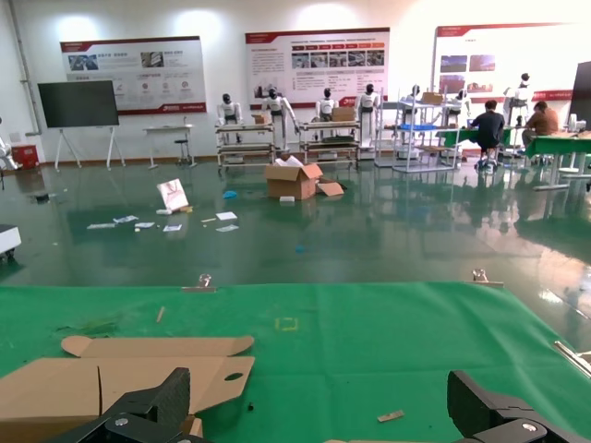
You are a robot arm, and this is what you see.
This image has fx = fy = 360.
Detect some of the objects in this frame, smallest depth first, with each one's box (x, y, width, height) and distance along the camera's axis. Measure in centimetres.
brown cardboard box: [0, 337, 254, 106], 42.5 cm
metal binder clip: [182, 274, 34, 19], 78.7 cm
white paper sheet: [216, 211, 21, 10], 418.7 cm
brown cardboard box: [265, 163, 57, 37], 426.8 cm
brown cardboard box: [421, 91, 22, 13], 629.1 cm
wall poster board: [432, 23, 159, 79], 656.9 cm
red box: [12, 145, 27, 25], 664.1 cm
brown cardboard box: [252, 113, 19, 12], 667.5 cm
black television screen: [38, 80, 81, 48], 672.1 cm
brown cardboard box: [332, 107, 24, 15], 677.0 cm
wall poster board: [60, 36, 146, 79], 678.8 cm
white humanoid robot: [356, 84, 24, 67], 682.9 cm
white humanoid robot: [315, 88, 24, 52], 683.0 cm
wall poster board: [246, 28, 144, 81], 686.8 cm
white humanoid robot: [261, 88, 38, 63], 702.7 cm
white humanoid robot: [218, 93, 25, 51], 706.6 cm
black stool: [175, 139, 18, 26], 739.0 cm

